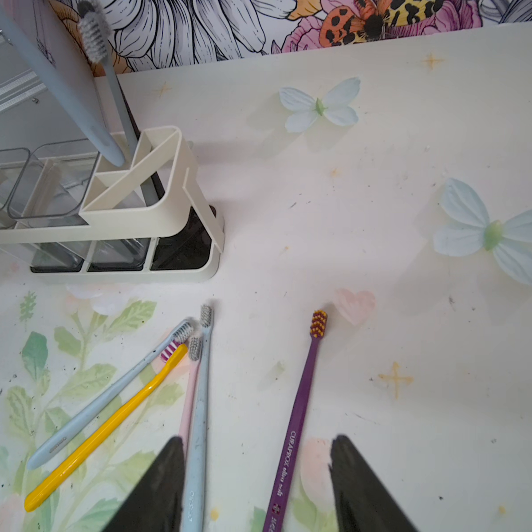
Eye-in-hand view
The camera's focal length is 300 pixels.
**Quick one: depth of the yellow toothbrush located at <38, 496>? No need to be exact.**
255 mm

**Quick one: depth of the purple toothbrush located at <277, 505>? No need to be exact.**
220 mm

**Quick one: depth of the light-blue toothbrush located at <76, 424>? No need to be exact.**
276 mm

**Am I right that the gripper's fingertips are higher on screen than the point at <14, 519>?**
Yes

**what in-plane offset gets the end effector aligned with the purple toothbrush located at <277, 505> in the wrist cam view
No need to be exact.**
15 mm to the right, 150 mm down

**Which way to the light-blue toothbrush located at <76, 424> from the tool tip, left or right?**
Left

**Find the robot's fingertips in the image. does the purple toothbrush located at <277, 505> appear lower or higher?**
Lower

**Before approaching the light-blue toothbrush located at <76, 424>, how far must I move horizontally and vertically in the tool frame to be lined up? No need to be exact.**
168 mm to the left, 148 mm down

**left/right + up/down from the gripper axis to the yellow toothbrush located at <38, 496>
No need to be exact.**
189 mm to the left, 182 mm down

